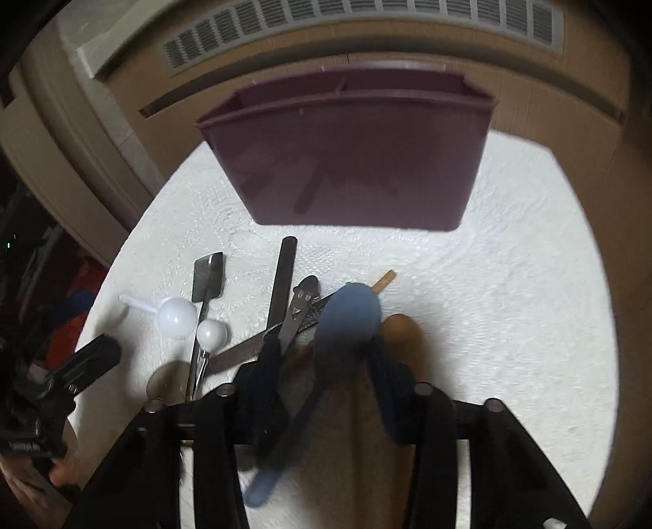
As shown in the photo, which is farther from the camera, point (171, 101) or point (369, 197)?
point (171, 101)

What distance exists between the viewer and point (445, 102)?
0.293 ft

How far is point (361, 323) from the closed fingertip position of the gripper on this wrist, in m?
0.022

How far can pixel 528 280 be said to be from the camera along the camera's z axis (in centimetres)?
13.9

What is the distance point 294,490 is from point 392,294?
13.9cm

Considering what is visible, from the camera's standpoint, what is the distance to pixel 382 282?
16.2 cm

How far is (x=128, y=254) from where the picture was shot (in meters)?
0.245

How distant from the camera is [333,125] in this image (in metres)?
0.116

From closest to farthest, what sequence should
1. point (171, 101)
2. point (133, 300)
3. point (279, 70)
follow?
point (133, 300)
point (279, 70)
point (171, 101)

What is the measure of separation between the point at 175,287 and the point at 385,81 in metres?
0.244

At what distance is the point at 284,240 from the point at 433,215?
114 mm

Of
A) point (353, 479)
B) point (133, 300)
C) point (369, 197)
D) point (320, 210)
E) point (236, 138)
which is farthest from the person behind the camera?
point (133, 300)

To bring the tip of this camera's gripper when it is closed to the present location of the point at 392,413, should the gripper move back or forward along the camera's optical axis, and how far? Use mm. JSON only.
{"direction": "back", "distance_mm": 57}

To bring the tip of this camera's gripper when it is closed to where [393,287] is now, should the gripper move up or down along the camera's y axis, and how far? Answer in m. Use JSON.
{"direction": "up", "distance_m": 0.029}

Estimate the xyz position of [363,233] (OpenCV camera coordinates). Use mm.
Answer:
(29, -32, 187)

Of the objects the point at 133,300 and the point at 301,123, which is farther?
the point at 133,300

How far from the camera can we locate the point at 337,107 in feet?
0.347

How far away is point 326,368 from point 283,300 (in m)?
0.059

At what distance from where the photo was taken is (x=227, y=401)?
71 mm

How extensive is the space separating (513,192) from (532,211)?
27 mm

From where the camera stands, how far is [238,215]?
227 millimetres

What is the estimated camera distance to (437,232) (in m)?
0.175

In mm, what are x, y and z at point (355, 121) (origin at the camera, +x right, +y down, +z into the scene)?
(16, -80, 112)

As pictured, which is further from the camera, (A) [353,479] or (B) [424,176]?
(B) [424,176]

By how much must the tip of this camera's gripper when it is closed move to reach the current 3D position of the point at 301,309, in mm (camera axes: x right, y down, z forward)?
(-16, -15, 29)

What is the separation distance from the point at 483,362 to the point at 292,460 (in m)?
0.125

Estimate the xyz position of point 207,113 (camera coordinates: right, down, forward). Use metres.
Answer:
(-0.085, -0.117, 0.139)
